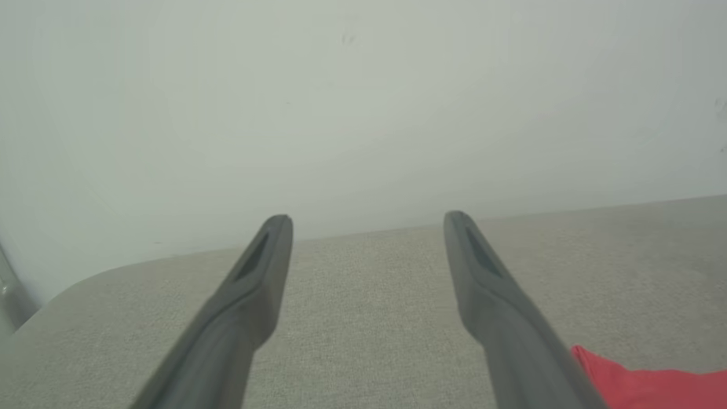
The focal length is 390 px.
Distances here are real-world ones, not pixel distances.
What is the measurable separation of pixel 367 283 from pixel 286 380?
0.137 m

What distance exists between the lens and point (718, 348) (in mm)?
280

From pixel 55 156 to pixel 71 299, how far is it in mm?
316

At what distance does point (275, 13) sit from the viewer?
584mm

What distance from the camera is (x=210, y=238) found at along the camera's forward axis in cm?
72.6

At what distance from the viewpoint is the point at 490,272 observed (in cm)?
8.1

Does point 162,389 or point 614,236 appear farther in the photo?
point 614,236

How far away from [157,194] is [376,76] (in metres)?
0.430

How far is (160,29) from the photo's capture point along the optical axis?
1.913 ft

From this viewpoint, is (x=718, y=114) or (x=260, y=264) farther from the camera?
(x=718, y=114)

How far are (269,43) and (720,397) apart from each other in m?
0.651

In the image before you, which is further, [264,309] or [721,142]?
[721,142]

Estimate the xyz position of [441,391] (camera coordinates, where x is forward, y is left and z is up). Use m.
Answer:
(0.277, -0.057, -0.136)

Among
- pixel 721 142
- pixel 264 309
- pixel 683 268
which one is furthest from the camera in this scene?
pixel 721 142

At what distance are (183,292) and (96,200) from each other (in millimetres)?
383

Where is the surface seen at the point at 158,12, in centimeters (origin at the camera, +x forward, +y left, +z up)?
(57.4, 30.5, 28.6)

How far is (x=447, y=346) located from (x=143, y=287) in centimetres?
35.7

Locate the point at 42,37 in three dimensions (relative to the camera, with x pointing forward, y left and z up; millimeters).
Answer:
(578, 483, 251)

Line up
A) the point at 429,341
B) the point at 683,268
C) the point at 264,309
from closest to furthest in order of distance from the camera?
1. the point at 264,309
2. the point at 429,341
3. the point at 683,268

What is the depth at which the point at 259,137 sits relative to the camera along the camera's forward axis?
656mm

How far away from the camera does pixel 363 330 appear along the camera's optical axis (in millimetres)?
341

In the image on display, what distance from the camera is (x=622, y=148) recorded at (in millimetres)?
705

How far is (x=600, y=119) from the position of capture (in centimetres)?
67.9
